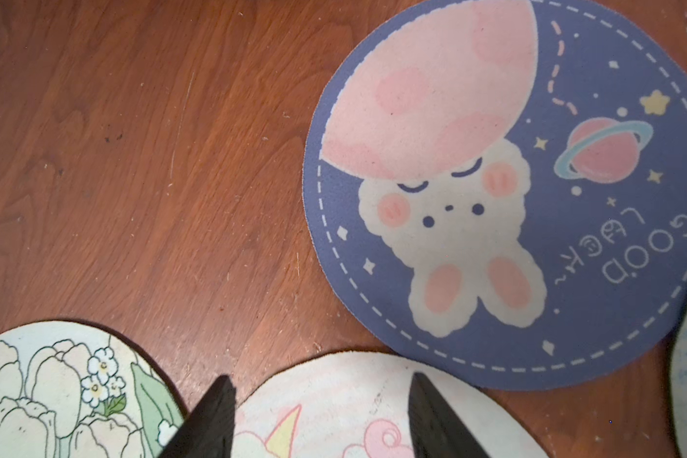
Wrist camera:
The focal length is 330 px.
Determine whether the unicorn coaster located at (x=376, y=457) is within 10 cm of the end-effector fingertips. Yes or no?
Yes
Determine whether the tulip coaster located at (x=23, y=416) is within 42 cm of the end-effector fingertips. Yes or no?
Yes
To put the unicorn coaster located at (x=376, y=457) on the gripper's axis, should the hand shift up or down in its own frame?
Down
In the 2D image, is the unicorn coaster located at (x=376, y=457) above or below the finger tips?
Below
